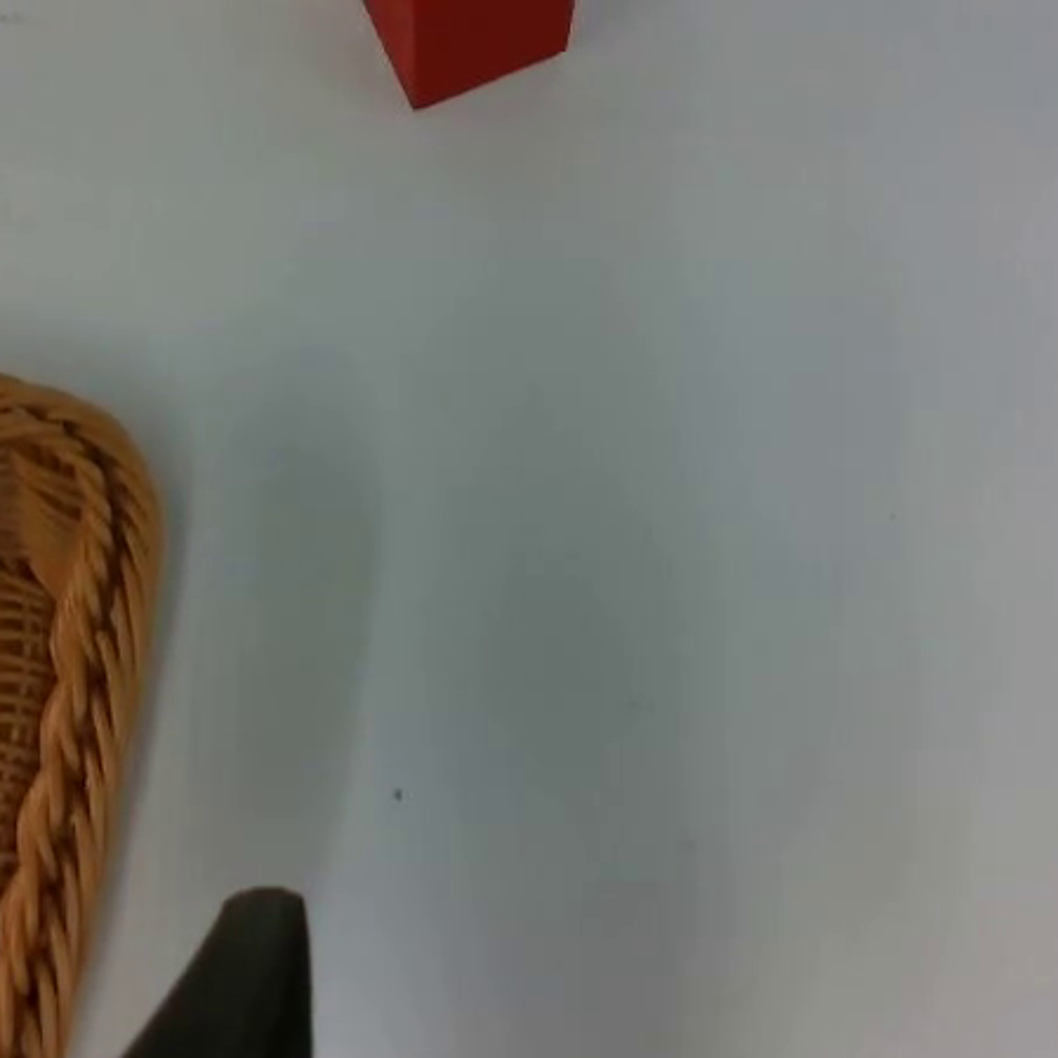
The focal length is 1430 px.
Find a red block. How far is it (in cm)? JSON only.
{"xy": [470, 38], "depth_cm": 39.3}
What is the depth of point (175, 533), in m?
0.383
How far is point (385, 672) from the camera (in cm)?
37.3
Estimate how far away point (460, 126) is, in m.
0.414
